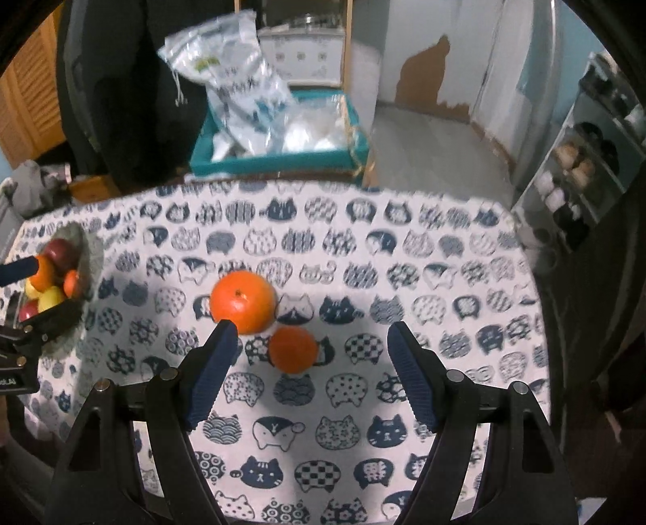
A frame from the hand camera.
Between the spot at pixel column 366, row 271 and the spot at pixel column 425, row 404, the greater distance from the camera belongs to the spot at pixel column 366, row 271.
Comparing how far the spot at pixel column 288, row 441 and the spot at pixel column 308, row 288 are from the camera, the farther is the spot at pixel column 308, row 288.
Seen from the camera, the spot at pixel column 464, row 157 lies at a depth of 1055 mm.
The depth of the spot at pixel column 198, row 248 is 297 mm.
Measured point to point, the spot at pixel column 366, row 271 and the spot at pixel column 425, row 404 are 226 mm apart.
The camera sees the spot at pixel column 361, row 208 at a depth of 315 mm.
Measured point to point, the spot at pixel column 288, row 441 and the spot at pixel column 361, row 208 are 281 mm apart.
